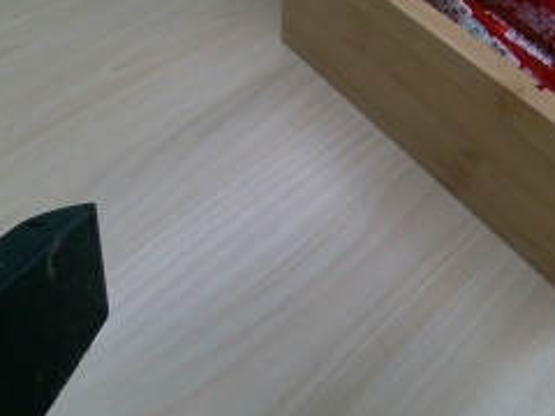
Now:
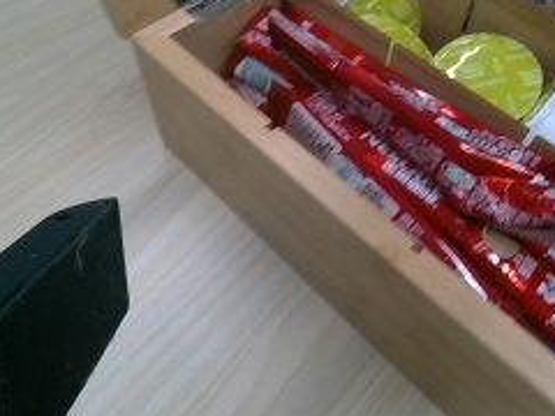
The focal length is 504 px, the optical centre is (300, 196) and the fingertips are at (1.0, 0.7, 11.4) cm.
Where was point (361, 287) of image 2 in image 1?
[476, 138]
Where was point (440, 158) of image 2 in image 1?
out of view
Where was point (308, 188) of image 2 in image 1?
[445, 40]
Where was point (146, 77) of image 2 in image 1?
out of view
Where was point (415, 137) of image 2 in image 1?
[536, 9]
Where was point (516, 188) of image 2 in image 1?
out of view
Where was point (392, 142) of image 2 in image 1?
[513, 17]
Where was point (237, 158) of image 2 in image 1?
[371, 28]
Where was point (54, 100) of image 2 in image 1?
[184, 0]
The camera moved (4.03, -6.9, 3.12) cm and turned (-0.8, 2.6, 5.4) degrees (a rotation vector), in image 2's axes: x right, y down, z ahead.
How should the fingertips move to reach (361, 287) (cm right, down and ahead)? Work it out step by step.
Same point in image 1: (476, 138)
Lens distortion: small
Without the rotation = (476, 138) rotated by (0.8, -2.6, -5.4) degrees = (445, 117)
Disparity in y = 117 - 287 = -170 px
Pixels from centre = 117 - 196 = -79 px
Depth = (focal length × move down - pixels from centre × move ahead) / disparity = (504 × (-6.9) - (-79) × 3.12) / (-170) = (-3477.6 - (-246.48)) / (-170) = -3231.12 / (-170) = 19.0 cm
Right of the camera = (x - centre x) × depth / focal length = (361 - 300) × 19.0 / 504 = 2.3 cm
Down from the camera = (y - centre y) × depth / focal length = (287 - 196) × 19.0 / 504 = 3.4 cm
From the fingertips = (right, down, depth) - fingertips = (2.3, 3.4, 19.0) - (1.0, 0.7, 11.4) = (1.3, 2.7, 7.6) cm
If I closed now, would that point be between the fingertips? no
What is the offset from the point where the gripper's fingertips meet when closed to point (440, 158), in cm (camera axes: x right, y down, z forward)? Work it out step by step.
Same point in image 1: out of view, so can't triangulate
Depth by eye ≈ 18.0 cm
Right of the camera = (x - centre x) × depth / focal length = (440 - 300) × 18.0 / 504 = 5.0 cm
Down from the camera = (y - centre y) × depth / focal length = (158 - 196) × 18.0 / 504 = -1.4 cm
From the fingertips = (right, down, depth) - fingertips = (5.0, -1.4, 18.0) - (1.0, 0.7, 11.4) = (4.0, -2.1, 6.6) cm
If I closed now, would that point be between the fingertips? no
